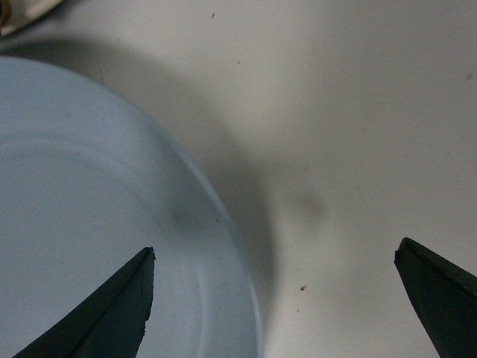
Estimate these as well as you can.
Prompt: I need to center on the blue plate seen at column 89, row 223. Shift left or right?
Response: Left, I think.

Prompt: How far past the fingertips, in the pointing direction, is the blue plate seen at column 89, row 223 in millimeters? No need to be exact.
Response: 35mm.

